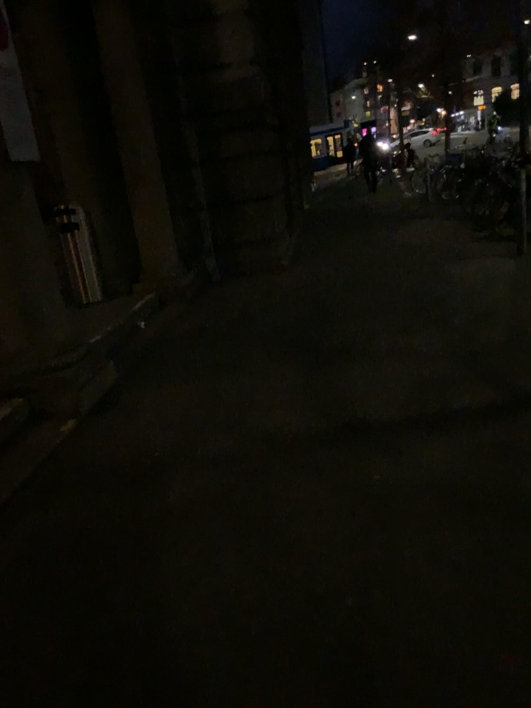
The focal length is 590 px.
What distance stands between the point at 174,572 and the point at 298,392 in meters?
1.65

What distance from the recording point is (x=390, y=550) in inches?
85.0

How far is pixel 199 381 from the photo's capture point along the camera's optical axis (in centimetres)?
402

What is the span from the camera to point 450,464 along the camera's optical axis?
2658mm

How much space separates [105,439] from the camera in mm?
3340

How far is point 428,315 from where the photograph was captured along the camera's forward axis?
480 centimetres

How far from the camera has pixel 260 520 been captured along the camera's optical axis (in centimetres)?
244

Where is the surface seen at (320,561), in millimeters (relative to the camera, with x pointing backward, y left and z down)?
(-2148, -208, 789)

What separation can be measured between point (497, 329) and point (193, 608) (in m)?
3.14

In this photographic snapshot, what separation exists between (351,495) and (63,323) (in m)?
2.28

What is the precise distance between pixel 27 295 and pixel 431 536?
273 cm

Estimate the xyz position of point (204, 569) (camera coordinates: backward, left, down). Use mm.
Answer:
(-2176, 221, 830)

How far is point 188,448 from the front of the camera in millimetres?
3121

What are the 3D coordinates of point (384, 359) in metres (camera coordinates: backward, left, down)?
(-4.00, -0.82, 0.09)

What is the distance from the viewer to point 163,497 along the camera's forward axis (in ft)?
8.80

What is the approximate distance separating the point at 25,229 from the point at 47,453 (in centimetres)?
135

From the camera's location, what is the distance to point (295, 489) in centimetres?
262
